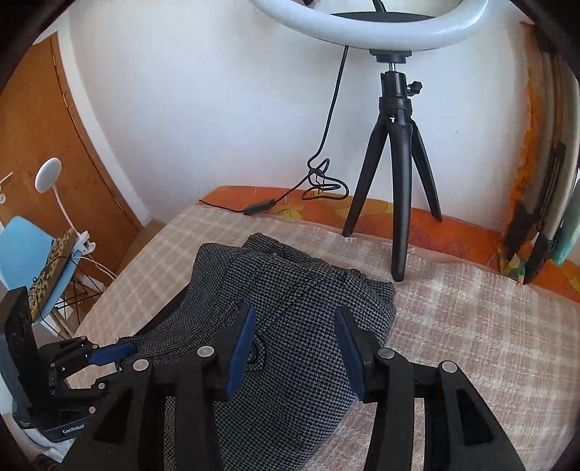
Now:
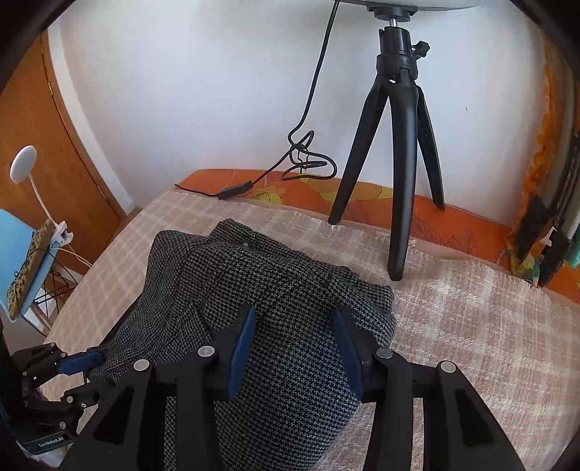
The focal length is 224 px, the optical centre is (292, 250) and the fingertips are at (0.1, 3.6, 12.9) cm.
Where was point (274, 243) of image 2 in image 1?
[298, 253]
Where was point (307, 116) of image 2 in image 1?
[323, 146]
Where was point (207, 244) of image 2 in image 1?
[246, 253]
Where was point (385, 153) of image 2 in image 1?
[389, 176]
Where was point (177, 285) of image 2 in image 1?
[220, 287]
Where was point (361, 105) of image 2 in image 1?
[367, 138]
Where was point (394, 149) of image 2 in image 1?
[393, 175]
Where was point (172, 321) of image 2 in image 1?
[215, 318]
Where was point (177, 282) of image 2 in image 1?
[221, 285]
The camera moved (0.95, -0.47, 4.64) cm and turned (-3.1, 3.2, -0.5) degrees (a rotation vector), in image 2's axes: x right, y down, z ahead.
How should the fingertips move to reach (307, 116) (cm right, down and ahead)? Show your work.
Match in image 1: (323, 146)
Lens distortion: too large to triangulate
Depth ≈ 25.5 cm
Right of the camera ≈ 1.9 cm
Down from the camera ≈ -17.5 cm
From the fingertips = (right, down, depth) - fingertips = (1.9, -17.5, 25.5) - (0.1, 3.6, 12.9) = (1.8, -21.1, 12.6) cm
Is that point where the fingertips would close? no
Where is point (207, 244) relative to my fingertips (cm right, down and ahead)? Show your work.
Match in image 1: (246, 253)
Lens distortion: too large to triangulate
Depth ≈ 15.2 cm
Right of the camera ≈ -6.1 cm
Down from the camera ≈ -0.4 cm
From the fingertips = (right, down, depth) - fingertips = (-6.1, -0.4, 15.2) - (0.1, 3.6, 12.9) = (-6.2, -4.0, 2.3) cm
Is that point where the fingertips would close? no
